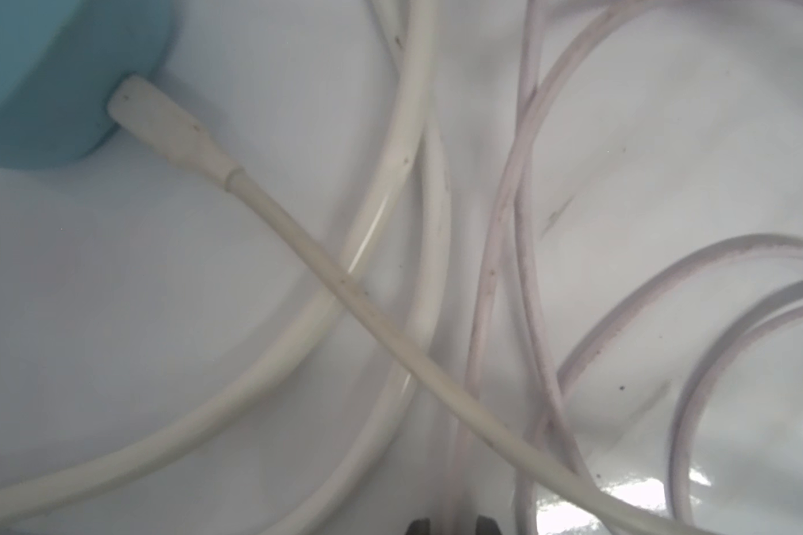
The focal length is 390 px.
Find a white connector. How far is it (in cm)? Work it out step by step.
Position in the image: (145, 111)
Opposite edges: (159, 154), (190, 114)
Span in pixels = √((190 - 159)² + (154 - 114)²) = 51 px
Actual span ≈ 1.1 cm
Depth = focal length × actual span / span in pixels = 390 × 1.1 / 51 = 8.4 cm
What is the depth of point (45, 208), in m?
0.09
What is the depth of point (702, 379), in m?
0.10
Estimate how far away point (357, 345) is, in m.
0.09
